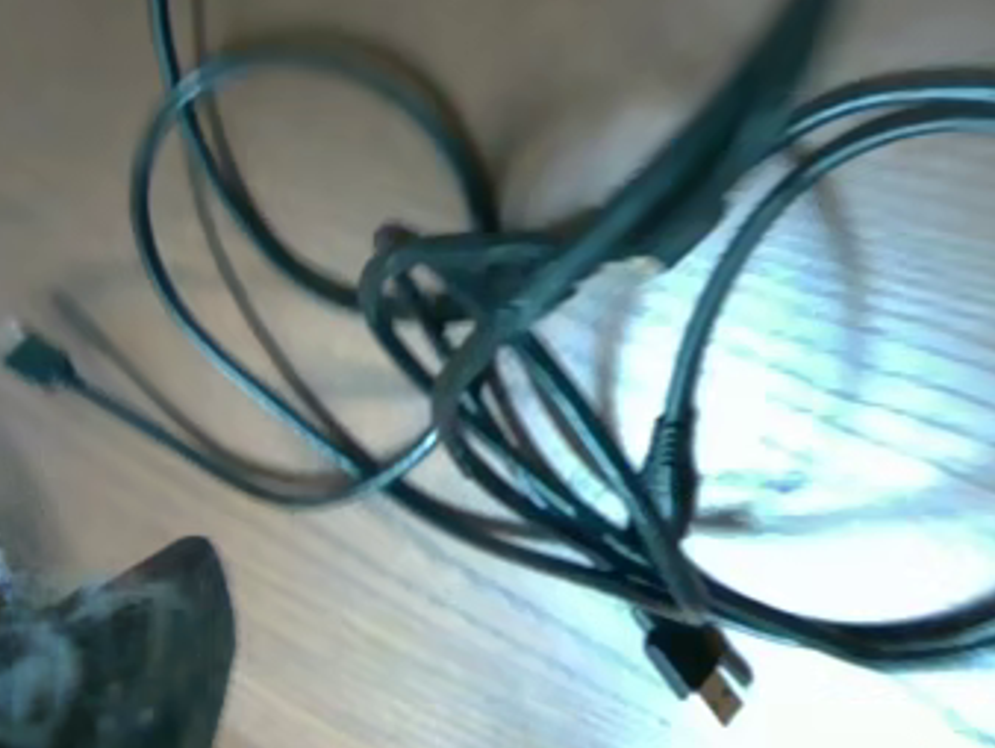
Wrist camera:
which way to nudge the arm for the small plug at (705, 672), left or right To center on the small plug at (705, 672), the arm must translate right.
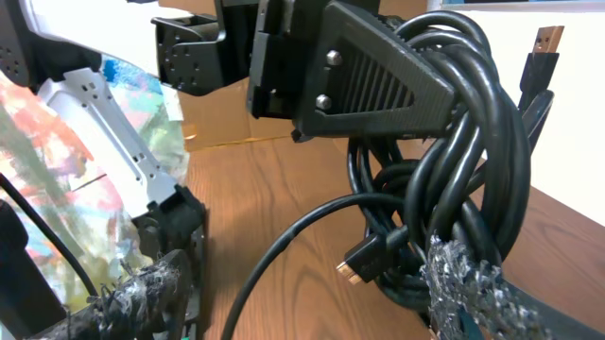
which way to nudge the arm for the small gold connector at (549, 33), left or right To center on the small gold connector at (549, 33), the arm must translate right.
